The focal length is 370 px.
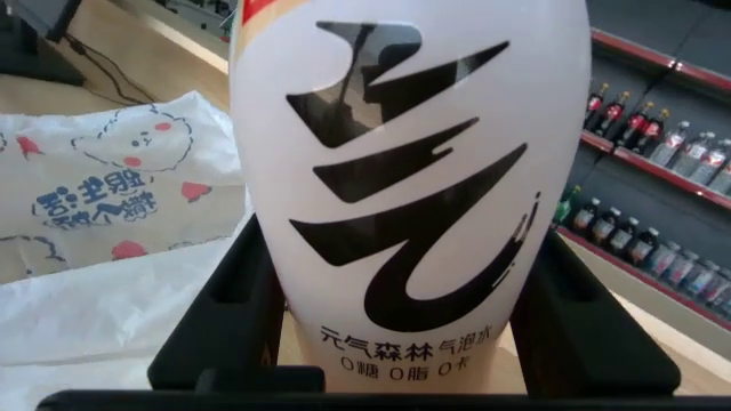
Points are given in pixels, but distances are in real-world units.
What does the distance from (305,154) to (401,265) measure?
27 mm

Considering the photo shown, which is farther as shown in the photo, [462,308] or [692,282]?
[692,282]

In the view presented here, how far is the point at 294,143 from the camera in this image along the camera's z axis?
0.203 ft

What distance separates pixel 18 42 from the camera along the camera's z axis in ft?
2.149

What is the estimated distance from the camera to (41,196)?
0.317m

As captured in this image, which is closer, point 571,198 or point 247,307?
point 247,307

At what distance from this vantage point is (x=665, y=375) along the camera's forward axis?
0.063 metres

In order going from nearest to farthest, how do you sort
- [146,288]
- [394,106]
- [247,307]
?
1. [394,106]
2. [247,307]
3. [146,288]

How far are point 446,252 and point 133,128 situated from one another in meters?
0.335

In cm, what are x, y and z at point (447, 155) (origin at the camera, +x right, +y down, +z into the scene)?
(1.3, -0.8, 6.0)

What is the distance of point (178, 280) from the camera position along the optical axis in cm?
15.8

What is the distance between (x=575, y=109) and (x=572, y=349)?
1.71 inches

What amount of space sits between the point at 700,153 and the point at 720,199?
0.628 feet

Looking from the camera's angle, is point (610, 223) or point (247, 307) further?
point (610, 223)

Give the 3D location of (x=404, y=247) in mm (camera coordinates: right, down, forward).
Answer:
(7, 8, 67)

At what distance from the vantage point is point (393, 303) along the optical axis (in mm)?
73

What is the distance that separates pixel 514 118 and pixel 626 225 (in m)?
1.945

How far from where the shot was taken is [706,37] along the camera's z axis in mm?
1417

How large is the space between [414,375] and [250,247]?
5.1 cm

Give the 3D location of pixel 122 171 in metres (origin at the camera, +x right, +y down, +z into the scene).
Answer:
(-0.237, -0.033, 0.364)

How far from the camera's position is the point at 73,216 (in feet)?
1.104

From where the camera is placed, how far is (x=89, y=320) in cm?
14.5

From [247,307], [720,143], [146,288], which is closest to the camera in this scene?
[247,307]
